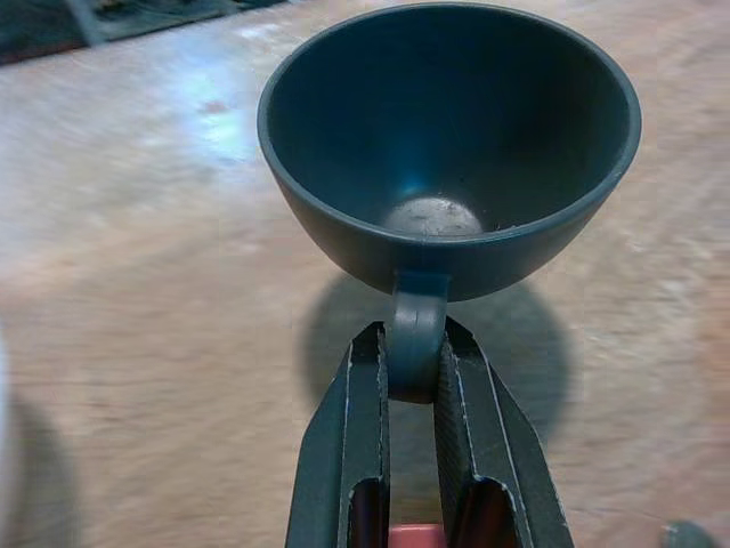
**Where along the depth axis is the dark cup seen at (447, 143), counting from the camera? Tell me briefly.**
I'd say 16.3 cm.

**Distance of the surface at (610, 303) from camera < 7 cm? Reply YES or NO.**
NO

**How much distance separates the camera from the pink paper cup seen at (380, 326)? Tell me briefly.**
The camera can't see the pink paper cup from here.

